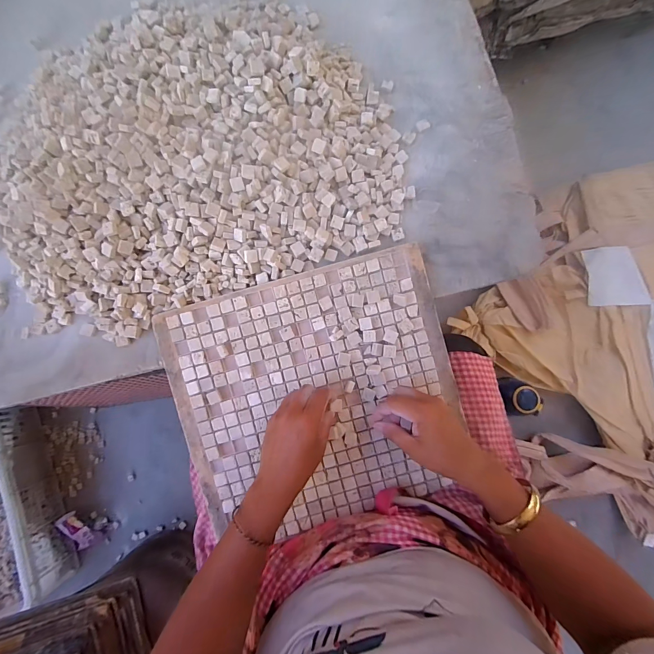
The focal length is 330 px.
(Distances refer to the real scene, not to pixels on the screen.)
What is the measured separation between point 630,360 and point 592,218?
1.299 feet

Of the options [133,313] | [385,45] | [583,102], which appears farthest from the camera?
[583,102]

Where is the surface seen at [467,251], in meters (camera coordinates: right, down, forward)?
(0.186, -0.100, 0.438)

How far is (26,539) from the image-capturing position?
0.746 meters

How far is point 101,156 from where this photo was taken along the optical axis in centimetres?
41.1

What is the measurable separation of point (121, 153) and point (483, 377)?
0.556 metres

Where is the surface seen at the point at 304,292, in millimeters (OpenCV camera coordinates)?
(-29, -44, 425)

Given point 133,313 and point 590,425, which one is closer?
point 133,313

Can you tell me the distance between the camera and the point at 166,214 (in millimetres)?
413

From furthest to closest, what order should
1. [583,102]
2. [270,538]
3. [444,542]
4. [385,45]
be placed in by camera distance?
1. [583,102]
2. [385,45]
3. [444,542]
4. [270,538]

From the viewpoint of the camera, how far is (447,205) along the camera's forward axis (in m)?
0.446

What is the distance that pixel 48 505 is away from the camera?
0.836 meters

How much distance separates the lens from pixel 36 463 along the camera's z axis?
0.833 m

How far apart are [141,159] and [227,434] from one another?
361 millimetres

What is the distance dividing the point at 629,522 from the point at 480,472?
2.786 ft

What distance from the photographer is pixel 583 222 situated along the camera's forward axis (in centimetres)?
90.7

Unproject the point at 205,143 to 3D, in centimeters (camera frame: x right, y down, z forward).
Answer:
(-14.9, -22.5, 40.8)

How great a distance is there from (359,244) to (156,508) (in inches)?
34.57

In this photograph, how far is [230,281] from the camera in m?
0.435

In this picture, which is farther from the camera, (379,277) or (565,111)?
(565,111)

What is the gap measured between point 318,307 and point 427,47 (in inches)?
16.11

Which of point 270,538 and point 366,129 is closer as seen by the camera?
point 270,538

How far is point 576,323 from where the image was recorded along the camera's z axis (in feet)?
2.848
